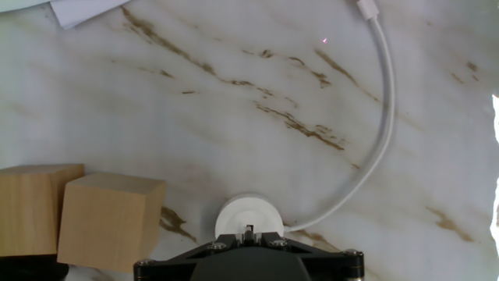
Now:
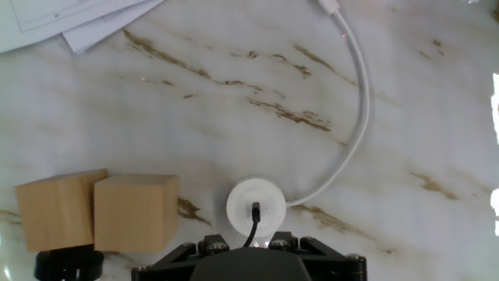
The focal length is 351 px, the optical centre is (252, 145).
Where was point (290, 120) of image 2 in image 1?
[300, 133]
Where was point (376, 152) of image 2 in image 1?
[391, 180]
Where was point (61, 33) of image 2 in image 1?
[49, 2]
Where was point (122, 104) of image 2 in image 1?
[111, 92]
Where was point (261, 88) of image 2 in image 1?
[272, 93]
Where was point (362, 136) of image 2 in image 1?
[378, 161]
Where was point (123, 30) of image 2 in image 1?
[122, 7]
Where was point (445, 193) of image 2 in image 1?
[460, 234]
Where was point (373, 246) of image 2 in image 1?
out of view
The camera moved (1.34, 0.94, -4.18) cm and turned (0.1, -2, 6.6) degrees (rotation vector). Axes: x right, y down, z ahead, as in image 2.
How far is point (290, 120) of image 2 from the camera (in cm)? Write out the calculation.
Same point in image 1: (300, 133)
Lens distortion: small
Corrected for the turn = (300, 133) rotated by (-0.1, 2, -6.6) degrees = (311, 127)
Parallax in x = 311 - 290 = 21 px
Pixels from centre = 311 - 252 = 59 px
Depth = (focal length * move right - pixels from centre * move ahead) / parallax = (351 * 1.34 - 59 * (-4.18)) / 21 = (470.34 - (-246.62)) / 21 = 716.96 / 21 = 34.1 cm
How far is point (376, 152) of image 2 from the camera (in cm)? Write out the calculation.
Same point in image 1: (391, 180)
Lens distortion: small
Corrected for the turn = (391, 180) rotated by (-0.1, 2, -6.6) degrees = (409, 164)
Parallax in x = 409 - 376 = 33 px
Pixels from centre = 409 - 252 = 157 px
Depth = (focal length * move right - pixels from centre * move ahead) / parallax = (351 * 1.34 - 157 * (-4.18)) / 33 = (470.34 - (-656.26)) / 33 = 1126.6 / 33 = 34.1 cm
